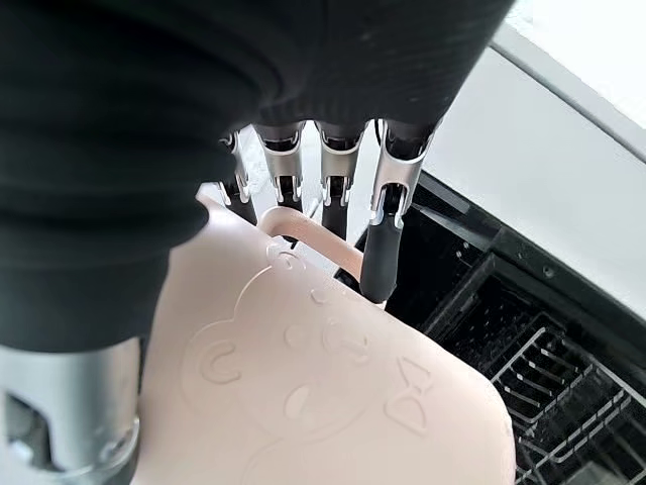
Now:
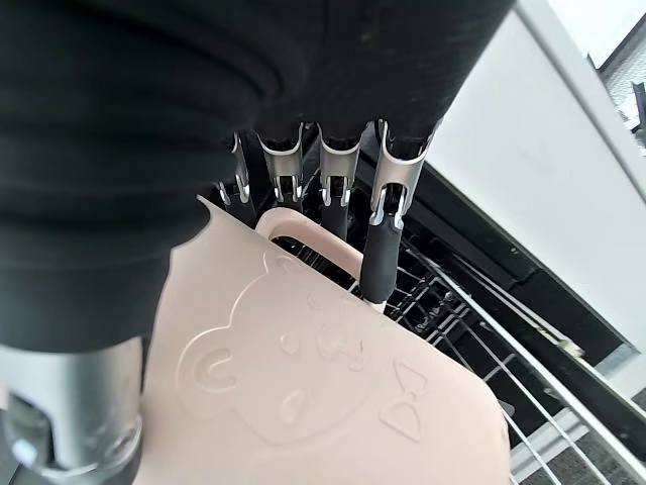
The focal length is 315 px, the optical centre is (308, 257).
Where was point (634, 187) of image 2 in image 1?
out of view
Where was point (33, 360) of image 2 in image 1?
on the gripper
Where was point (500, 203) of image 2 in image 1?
[641, 299]
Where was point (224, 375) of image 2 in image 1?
moved
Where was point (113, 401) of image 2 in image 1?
on the gripper
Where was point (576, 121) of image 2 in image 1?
out of view
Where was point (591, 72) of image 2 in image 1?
out of view
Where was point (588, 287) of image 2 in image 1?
out of view
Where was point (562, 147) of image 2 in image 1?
out of view
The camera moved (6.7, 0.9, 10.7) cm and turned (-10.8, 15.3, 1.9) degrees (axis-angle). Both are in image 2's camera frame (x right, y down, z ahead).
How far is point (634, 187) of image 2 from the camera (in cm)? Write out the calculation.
In image 1: out of view, so can't triangulate
Estimated depth ≈ 24.8 cm
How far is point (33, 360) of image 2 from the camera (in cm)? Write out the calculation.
In image 1: it moves with the camera, so can't triangulate
Estimated depth ≈ 4.8 cm
